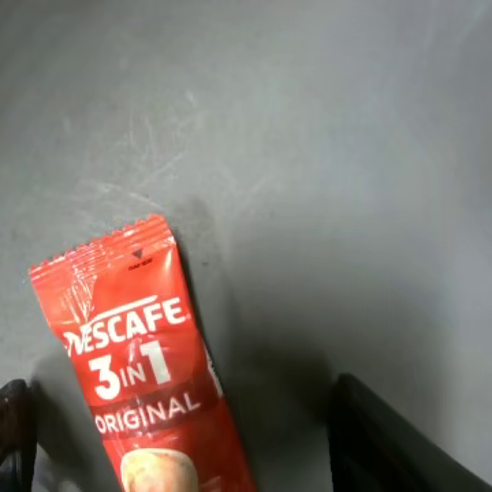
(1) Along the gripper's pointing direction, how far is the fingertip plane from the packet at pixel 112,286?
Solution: 0.009 m
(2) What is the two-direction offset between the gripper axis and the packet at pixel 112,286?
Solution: Left by 0.016 m and up by 0.024 m
